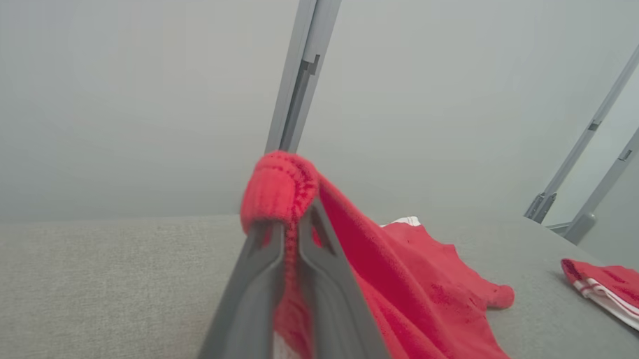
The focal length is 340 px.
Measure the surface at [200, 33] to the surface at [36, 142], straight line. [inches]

10.7

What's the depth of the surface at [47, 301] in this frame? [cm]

20.0

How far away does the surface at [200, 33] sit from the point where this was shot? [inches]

18.5

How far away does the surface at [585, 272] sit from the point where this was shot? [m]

0.387

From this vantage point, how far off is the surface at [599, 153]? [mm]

1085

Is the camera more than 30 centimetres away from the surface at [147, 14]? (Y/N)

Y

